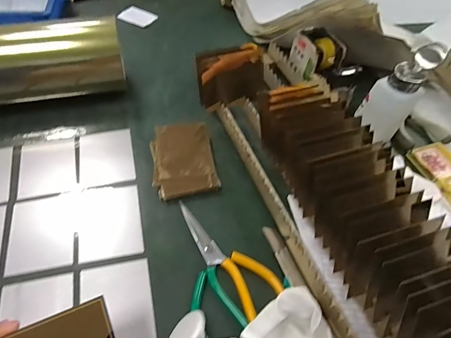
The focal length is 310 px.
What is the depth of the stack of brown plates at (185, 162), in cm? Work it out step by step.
Opposite edges: (170, 124), (187, 197)
Real size ≈ 11.2 cm
Size in pixels = sqrt((187 - 170)^2 + (197 - 124)^2) = 75 px
Depth = focal length * real size / size in pixels = 310 * 11.2 / 75 = 46.3 cm
